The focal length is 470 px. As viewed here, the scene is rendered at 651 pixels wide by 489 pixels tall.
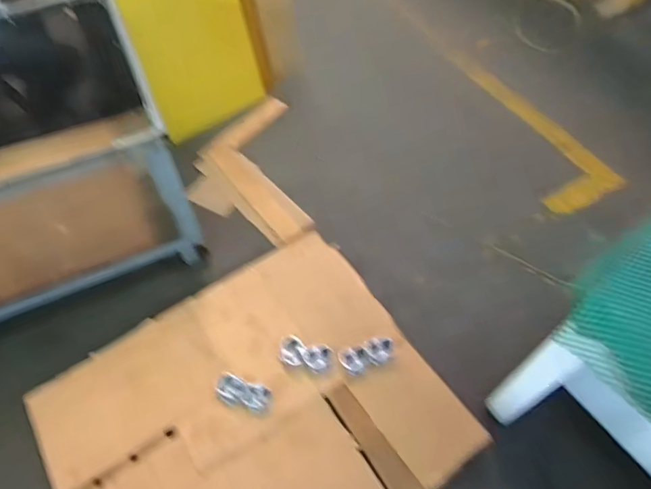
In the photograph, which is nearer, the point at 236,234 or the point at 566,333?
the point at 566,333

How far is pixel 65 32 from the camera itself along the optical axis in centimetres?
195.5

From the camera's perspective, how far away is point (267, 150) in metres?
2.050

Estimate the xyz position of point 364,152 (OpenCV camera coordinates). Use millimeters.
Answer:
(163, -386, 1967)

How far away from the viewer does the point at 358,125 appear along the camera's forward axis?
7.805 feet

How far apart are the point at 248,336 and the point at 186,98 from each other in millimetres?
1040

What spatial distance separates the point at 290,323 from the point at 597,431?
90.7 cm

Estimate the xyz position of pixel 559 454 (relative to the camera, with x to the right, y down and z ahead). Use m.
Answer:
(0.638, 0.573, 1.280)

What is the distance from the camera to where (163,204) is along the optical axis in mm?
1322

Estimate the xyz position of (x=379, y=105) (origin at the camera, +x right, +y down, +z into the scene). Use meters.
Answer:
(0.275, -0.704, 2.372)

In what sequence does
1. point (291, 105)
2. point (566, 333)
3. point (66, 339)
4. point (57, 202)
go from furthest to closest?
1. point (291, 105)
2. point (66, 339)
3. point (57, 202)
4. point (566, 333)

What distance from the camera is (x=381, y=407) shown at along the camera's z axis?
1273 millimetres

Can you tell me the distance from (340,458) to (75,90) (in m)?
1.835

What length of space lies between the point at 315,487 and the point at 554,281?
0.989 metres

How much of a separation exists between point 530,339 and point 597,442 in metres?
0.362

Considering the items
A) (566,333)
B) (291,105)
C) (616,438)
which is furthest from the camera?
(291,105)

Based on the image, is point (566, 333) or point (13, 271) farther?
point (13, 271)

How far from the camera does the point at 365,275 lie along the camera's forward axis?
1902 millimetres

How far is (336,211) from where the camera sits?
1.925m

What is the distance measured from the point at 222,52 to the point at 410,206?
3.135 feet

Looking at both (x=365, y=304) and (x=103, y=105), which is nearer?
(x=365, y=304)

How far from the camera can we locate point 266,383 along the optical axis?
1.308 meters

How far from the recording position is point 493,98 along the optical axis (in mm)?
1938
